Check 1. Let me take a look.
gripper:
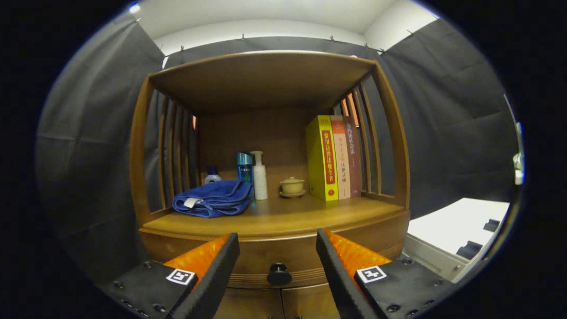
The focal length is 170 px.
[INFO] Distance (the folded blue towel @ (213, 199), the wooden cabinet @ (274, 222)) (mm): 163
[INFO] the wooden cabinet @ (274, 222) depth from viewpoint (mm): 317
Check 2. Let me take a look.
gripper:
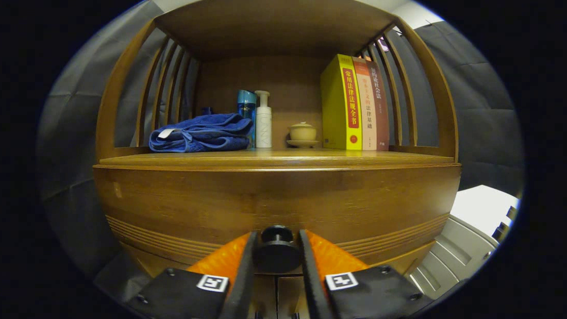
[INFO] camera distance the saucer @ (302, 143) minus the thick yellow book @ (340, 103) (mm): 85
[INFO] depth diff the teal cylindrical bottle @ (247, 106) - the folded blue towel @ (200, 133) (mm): 197
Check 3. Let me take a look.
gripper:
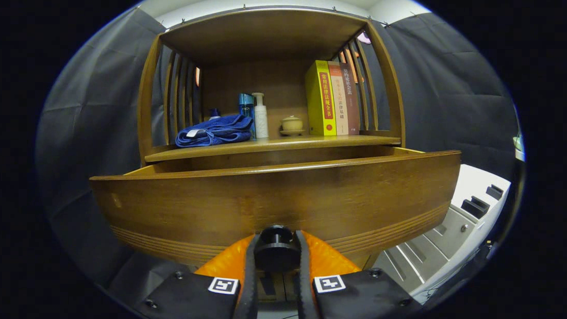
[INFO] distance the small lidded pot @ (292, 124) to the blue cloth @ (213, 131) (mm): 294
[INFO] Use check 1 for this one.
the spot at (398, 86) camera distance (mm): 1097
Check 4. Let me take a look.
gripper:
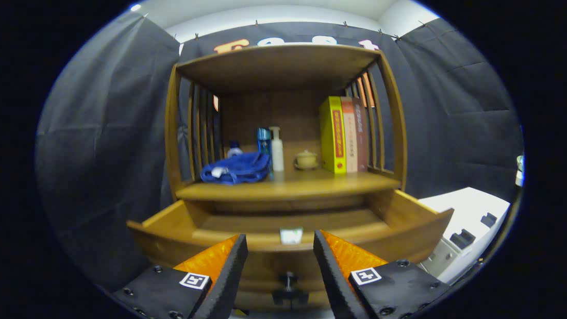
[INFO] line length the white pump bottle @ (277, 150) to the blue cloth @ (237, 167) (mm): 228
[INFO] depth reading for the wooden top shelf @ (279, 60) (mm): 395
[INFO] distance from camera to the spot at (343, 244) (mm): 109
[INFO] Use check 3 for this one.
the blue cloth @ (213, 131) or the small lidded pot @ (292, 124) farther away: small lidded pot
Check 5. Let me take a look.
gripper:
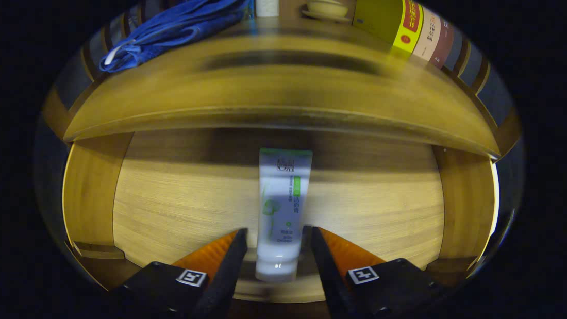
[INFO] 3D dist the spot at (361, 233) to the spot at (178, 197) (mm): 205
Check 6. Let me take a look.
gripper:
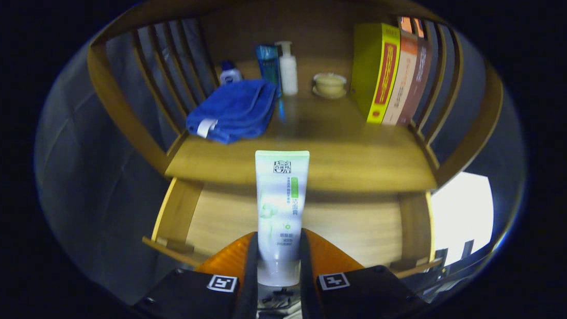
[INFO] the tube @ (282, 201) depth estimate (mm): 119
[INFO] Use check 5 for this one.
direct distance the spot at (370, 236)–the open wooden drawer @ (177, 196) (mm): 220
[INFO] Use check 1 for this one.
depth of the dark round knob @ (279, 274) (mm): 213
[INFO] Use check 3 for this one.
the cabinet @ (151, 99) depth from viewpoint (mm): 272
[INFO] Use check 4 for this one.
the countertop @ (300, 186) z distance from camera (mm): 403
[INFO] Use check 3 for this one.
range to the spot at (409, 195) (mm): 153
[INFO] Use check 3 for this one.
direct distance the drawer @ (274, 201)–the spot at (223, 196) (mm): 46
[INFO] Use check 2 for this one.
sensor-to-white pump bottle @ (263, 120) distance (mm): 477
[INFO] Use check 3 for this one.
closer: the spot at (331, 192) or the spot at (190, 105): spot at (331, 192)
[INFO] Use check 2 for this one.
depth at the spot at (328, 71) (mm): 413
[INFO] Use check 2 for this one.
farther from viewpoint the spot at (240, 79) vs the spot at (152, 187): spot at (240, 79)
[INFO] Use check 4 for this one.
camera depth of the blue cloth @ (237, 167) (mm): 474
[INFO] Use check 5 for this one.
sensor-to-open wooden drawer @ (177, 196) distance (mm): 153
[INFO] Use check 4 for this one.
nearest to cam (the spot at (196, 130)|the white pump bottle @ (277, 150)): spot at (196, 130)
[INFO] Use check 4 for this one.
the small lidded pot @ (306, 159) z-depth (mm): 634
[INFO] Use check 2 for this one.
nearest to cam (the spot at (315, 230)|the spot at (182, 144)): spot at (315, 230)
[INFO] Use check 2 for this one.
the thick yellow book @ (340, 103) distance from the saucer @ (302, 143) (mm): 163
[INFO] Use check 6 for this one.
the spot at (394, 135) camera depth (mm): 321
